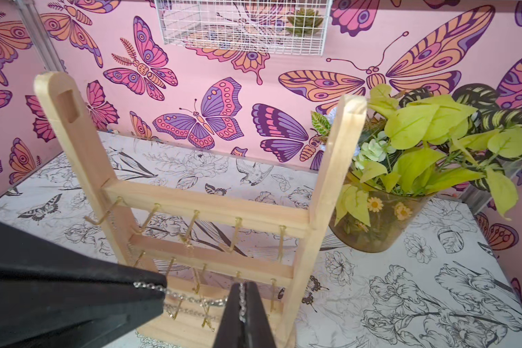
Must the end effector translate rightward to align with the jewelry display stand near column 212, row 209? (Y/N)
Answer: N.
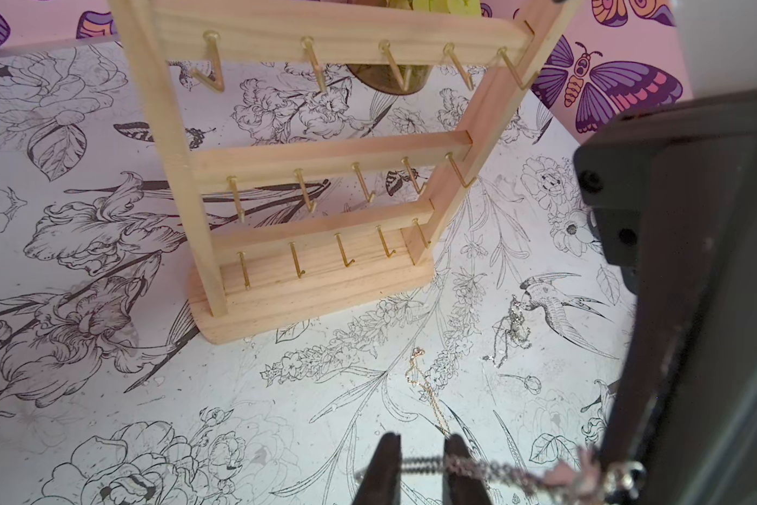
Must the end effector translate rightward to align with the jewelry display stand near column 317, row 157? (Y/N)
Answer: N.
